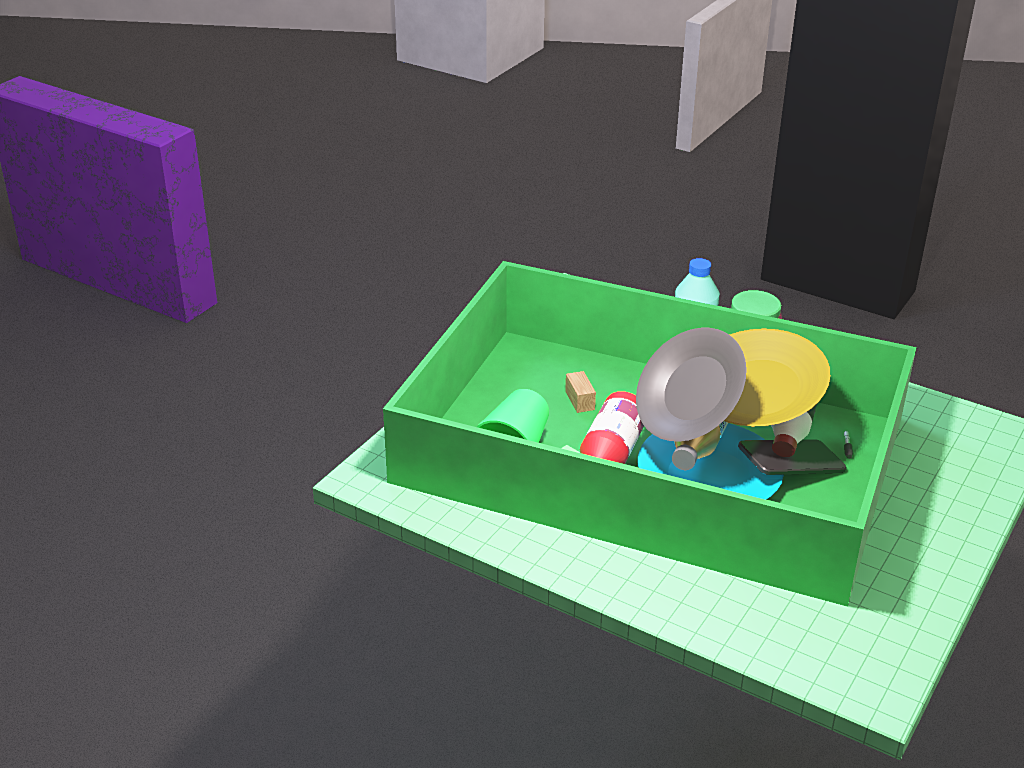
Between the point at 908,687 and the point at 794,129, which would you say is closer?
the point at 908,687

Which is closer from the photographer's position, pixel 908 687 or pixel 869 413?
pixel 908 687

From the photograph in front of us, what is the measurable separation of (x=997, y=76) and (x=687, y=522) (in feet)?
12.231

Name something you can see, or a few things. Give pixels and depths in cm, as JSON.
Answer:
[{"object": "phone", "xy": [799, 463], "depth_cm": 178.2}]

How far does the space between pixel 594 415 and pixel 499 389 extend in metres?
0.146

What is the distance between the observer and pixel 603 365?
2.015 metres

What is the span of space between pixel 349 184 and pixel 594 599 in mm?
2686

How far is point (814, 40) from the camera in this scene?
325.0 cm

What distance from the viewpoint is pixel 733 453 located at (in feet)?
6.027

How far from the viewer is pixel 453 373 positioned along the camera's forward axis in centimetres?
190.9

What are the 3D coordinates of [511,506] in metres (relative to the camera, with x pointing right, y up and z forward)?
(-0.001, -0.154, 1.732)

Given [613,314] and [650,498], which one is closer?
[650,498]

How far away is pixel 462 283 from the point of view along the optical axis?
3.638 m

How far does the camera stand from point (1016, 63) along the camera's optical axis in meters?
4.917

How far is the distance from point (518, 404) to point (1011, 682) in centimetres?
125.4

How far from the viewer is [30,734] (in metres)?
2.385

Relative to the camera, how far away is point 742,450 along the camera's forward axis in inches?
70.05

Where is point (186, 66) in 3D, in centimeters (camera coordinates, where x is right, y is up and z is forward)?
(-114.4, 111.6, 483.2)
